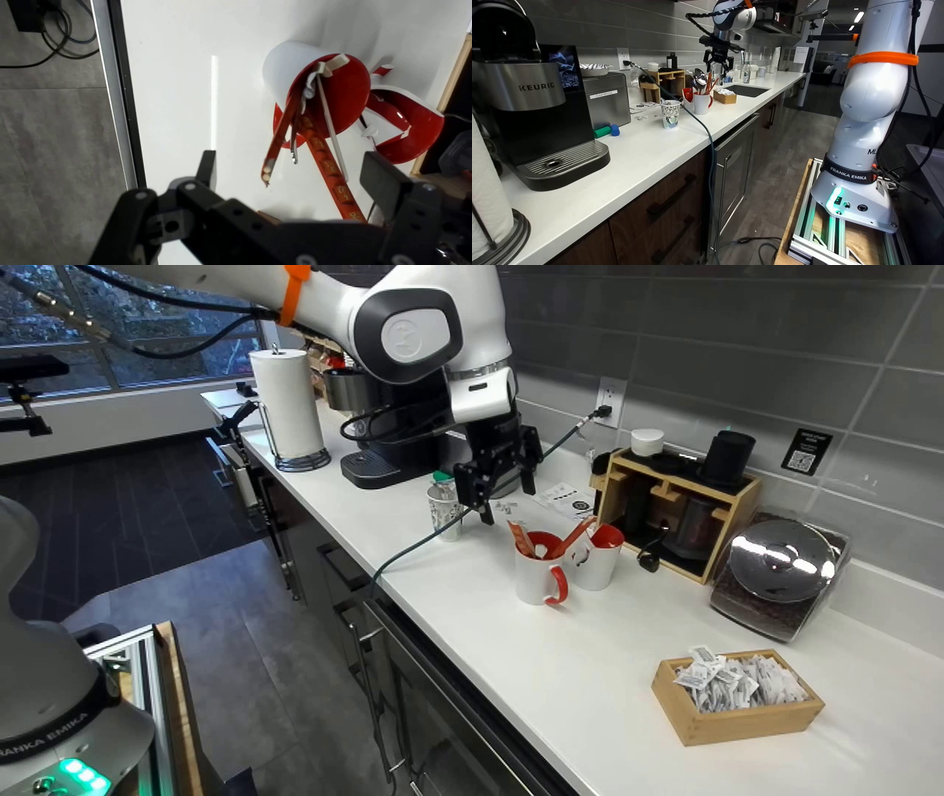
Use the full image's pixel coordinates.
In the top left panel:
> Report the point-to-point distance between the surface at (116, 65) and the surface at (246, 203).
0.298 m
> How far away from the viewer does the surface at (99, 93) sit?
1.205 m
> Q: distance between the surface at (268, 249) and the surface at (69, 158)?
1.505 m
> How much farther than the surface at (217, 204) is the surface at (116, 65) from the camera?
0.272 m
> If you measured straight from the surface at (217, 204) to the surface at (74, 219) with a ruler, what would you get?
1.740 m
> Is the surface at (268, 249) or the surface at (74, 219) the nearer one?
the surface at (268, 249)
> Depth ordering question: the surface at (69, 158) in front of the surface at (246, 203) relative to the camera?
no
